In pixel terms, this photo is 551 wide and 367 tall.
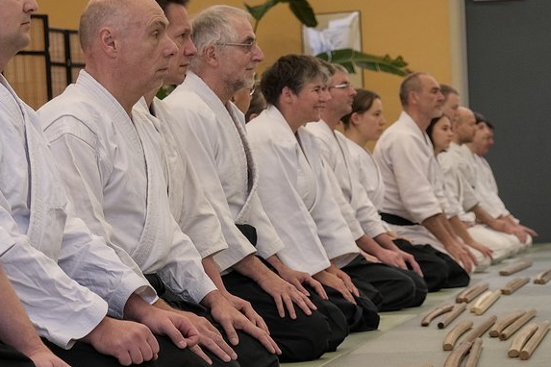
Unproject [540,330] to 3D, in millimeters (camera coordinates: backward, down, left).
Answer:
(-5452, 579, -1042)

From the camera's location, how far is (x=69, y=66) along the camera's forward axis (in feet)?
38.3

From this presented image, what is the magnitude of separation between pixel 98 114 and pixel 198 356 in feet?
2.68

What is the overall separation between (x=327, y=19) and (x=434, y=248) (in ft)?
15.6

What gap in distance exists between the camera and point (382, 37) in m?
13.3

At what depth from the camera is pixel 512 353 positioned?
4858 millimetres

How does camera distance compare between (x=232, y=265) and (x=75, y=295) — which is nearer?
(x=75, y=295)

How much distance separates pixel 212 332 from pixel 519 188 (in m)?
10.3

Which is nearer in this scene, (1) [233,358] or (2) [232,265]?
(1) [233,358]

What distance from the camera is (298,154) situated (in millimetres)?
6522

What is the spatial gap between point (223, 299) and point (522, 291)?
3.86m

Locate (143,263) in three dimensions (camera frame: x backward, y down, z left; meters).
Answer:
(-4.24, 0.25, 0.41)

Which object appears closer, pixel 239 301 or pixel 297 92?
pixel 239 301

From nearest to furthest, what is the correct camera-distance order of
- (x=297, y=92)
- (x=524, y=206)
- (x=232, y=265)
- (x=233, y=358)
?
(x=233, y=358) → (x=232, y=265) → (x=297, y=92) → (x=524, y=206)

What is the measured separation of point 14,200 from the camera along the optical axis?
3.53m

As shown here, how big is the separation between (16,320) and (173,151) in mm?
1654

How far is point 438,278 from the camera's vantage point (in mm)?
8623

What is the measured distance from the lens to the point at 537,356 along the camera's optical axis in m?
4.88

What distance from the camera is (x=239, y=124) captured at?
5631mm

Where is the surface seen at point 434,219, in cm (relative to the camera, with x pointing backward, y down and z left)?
(-932, 25, -107)

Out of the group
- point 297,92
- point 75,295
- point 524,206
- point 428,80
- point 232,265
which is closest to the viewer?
point 75,295

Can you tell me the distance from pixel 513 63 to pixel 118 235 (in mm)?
10025

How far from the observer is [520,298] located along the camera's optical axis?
7.52m
